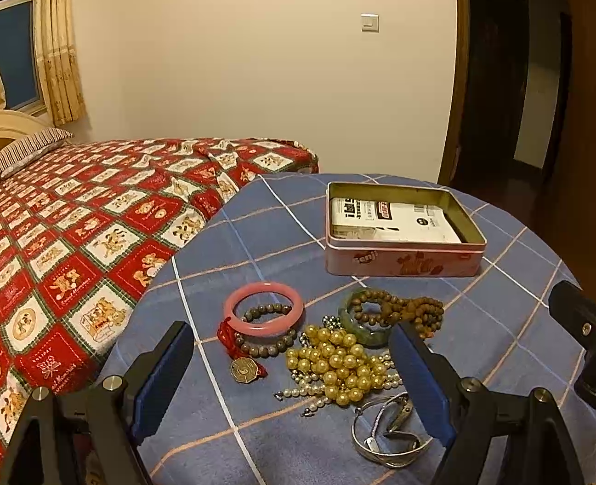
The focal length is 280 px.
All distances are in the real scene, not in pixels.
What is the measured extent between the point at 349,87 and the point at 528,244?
1.259 meters

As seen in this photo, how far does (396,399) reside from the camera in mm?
190

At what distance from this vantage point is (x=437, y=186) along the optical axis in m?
0.493

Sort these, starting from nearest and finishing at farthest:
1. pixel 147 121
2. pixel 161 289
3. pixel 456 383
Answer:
1. pixel 456 383
2. pixel 161 289
3. pixel 147 121

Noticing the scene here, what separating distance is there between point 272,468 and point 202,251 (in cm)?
26.1

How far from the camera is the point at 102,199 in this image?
48.5cm

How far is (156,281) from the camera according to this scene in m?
0.290

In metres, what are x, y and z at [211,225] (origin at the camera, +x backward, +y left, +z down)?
(-0.383, 0.120, -0.024)

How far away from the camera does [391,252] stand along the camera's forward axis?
0.967 feet

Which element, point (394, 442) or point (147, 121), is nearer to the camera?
point (394, 442)

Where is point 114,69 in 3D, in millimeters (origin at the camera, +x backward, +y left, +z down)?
(-1574, 1438, -1380)

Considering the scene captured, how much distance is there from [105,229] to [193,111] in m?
1.601

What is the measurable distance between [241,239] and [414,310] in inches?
9.03

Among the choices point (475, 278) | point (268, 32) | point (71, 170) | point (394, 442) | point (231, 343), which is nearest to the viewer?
point (394, 442)

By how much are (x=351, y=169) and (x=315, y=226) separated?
50.06 inches

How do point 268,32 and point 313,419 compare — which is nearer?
point 313,419

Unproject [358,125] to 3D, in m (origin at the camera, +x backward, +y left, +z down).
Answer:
(-1.406, -0.328, -0.624)

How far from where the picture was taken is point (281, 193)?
0.459m

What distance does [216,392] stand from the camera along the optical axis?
7.67 inches

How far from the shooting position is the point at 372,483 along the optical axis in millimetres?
137

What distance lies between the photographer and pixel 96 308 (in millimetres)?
271

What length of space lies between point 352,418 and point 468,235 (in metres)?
0.282

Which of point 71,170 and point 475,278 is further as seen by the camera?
point 71,170
